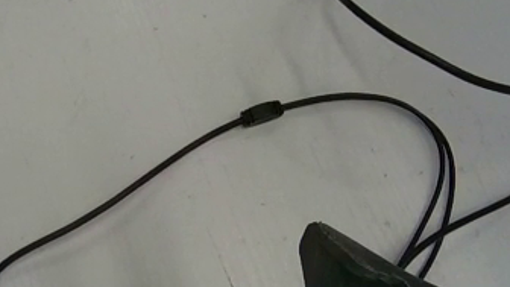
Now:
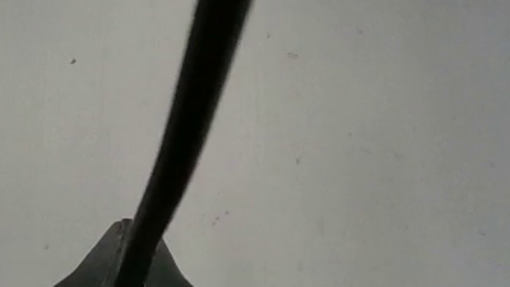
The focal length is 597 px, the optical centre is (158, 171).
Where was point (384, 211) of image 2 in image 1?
out of view
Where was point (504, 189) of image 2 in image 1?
out of view
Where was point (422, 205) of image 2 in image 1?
out of view
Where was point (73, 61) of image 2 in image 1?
out of view
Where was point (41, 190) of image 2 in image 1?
out of view
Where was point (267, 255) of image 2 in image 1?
out of view
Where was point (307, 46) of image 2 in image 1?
out of view
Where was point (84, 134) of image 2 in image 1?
out of view
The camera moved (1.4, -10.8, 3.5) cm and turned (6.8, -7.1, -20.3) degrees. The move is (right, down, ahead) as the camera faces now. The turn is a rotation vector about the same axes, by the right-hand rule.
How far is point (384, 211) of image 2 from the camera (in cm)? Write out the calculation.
In image 1: out of view, so can't triangulate
Estimated depth ≈ 30.6 cm
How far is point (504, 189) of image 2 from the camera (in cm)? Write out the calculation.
In image 1: out of view, so can't triangulate
Estimated depth ≈ 30.9 cm
